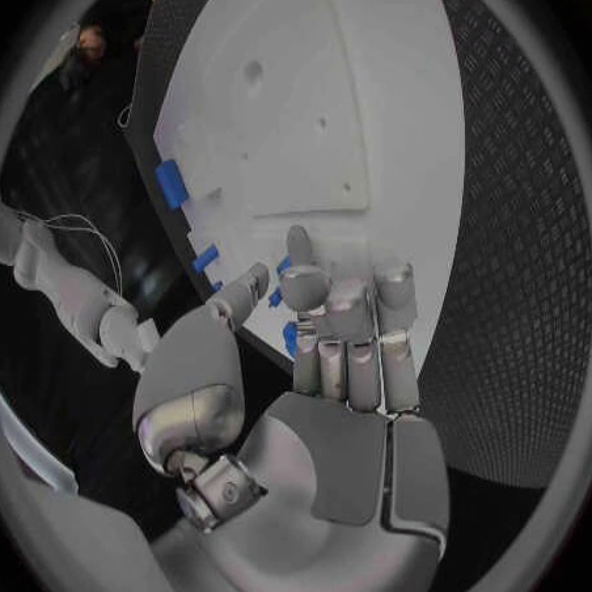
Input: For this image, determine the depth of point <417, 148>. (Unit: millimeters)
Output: 63
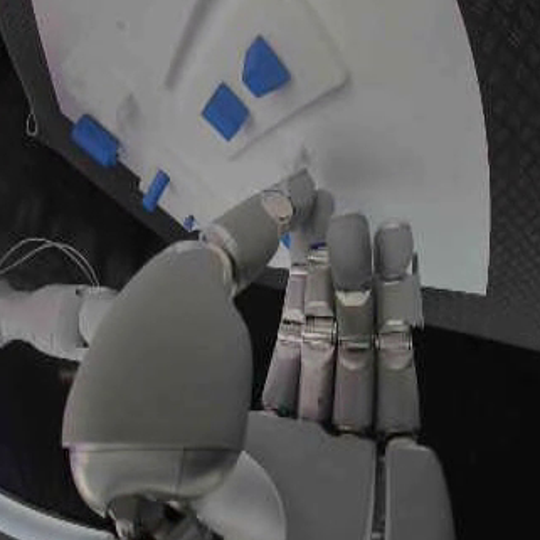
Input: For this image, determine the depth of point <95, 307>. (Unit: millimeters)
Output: 307
